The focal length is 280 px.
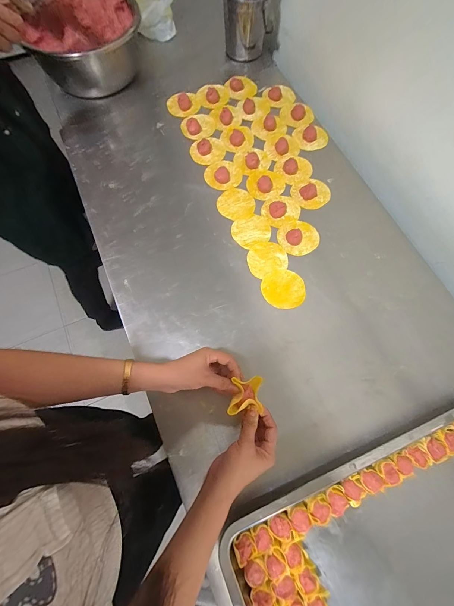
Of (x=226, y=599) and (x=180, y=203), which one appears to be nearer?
(x=226, y=599)

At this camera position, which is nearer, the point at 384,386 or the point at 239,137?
the point at 384,386

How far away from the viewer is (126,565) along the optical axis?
0.343 metres

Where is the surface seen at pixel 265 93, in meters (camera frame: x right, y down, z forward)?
(0.100, -0.537, 0.714)

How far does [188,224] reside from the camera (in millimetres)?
601

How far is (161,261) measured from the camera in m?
0.573

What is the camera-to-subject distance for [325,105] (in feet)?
2.534

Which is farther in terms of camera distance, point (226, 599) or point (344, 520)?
point (344, 520)

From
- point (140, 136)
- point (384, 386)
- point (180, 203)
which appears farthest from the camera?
point (140, 136)

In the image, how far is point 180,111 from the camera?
0.699 m

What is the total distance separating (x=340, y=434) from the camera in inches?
18.30

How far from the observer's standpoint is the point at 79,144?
2.185 ft

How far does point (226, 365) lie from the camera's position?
1.443 feet

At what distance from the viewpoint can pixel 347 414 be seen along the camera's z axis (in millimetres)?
473

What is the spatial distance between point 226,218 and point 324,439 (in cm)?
46.4

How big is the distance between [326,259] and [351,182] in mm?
217

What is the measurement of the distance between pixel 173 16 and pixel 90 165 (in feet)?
1.652

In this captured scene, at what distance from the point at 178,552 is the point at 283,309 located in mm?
382

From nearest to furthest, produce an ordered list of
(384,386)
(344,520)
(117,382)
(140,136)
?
(117,382) → (344,520) → (384,386) → (140,136)

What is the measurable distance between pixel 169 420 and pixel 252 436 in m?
0.155

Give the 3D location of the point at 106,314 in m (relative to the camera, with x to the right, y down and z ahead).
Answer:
(-0.520, 0.051, 1.203)

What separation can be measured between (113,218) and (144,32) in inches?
24.24

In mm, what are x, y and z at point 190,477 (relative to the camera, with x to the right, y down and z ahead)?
(-58, 278, 446)
